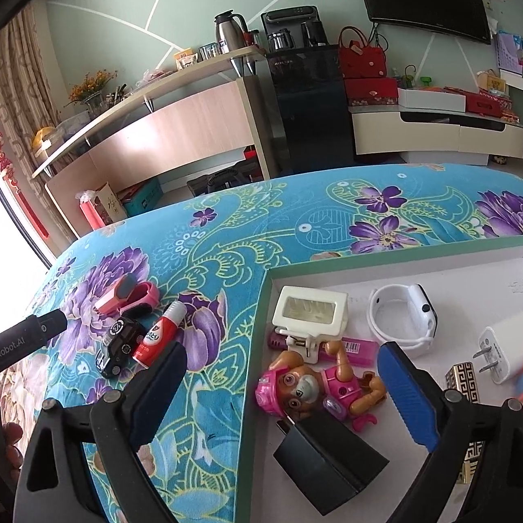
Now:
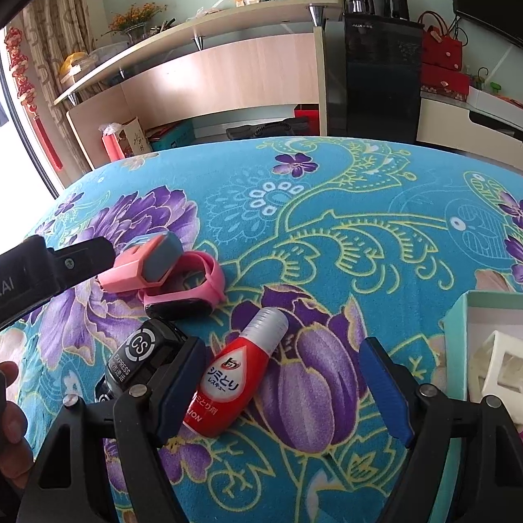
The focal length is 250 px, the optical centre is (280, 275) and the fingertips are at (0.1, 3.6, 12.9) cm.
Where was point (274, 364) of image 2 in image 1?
[181, 330]
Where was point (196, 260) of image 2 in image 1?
[144, 286]
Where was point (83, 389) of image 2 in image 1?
[89, 367]
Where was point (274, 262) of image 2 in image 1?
[184, 280]
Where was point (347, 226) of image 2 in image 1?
[225, 251]
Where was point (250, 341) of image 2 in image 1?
[165, 317]
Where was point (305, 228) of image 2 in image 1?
[202, 257]
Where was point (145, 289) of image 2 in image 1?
[119, 304]
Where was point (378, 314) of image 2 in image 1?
[234, 296]
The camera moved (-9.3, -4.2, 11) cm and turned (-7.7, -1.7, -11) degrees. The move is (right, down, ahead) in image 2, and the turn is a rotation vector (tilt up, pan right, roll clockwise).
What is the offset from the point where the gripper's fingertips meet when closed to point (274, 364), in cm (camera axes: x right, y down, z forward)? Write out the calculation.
In image 1: (181, 330)
Lens distortion: too large to triangulate
Estimated depth ≈ 12.5 cm
Right of the camera ≈ -0.3 cm
Down from the camera ≈ 4.7 cm
From the fingertips = (right, down, depth) - fingertips = (-0.3, 4.7, 12.5) - (0.1, 3.6, 12.9) = (-0.4, 1.1, -0.4) cm
Is that point where the fingertips would close? yes
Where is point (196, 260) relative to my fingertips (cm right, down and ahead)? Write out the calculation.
In image 1: (144, 286)
Lens distortion: too large to triangulate
Estimated depth ≈ 15.8 cm
Right of the camera ≈ -5.5 cm
Down from the camera ≈ -0.9 cm
From the fingertips = (right, down, depth) - fingertips = (-5.5, -0.9, 15.8) - (0.1, 3.6, 12.9) = (-5.6, -4.5, 2.9) cm
Is that point where the fingertips would close? no
